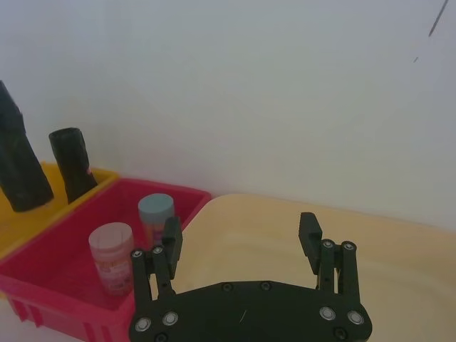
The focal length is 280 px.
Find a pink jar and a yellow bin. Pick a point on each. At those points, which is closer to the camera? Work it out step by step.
Pink jar: at (111, 242), depth: about 32.3 cm
Yellow bin: at (19, 227), depth: about 46.8 cm
Compare the depths: 32.3 < 46.8
Closer: pink jar
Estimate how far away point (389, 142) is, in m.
0.341
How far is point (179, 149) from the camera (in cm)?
45.4
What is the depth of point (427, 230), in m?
0.356
